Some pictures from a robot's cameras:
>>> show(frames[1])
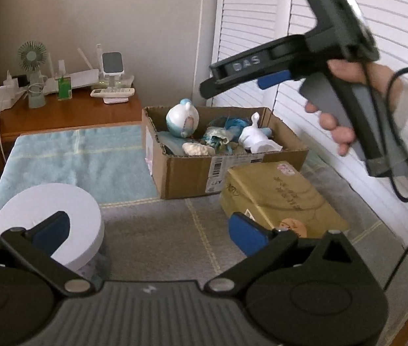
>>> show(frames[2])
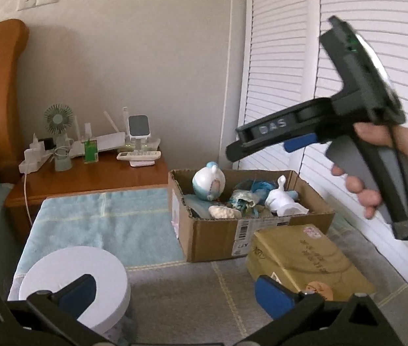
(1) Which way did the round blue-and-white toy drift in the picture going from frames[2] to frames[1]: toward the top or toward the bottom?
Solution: toward the top
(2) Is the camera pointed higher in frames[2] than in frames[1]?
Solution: yes
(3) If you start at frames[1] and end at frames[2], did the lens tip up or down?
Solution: up
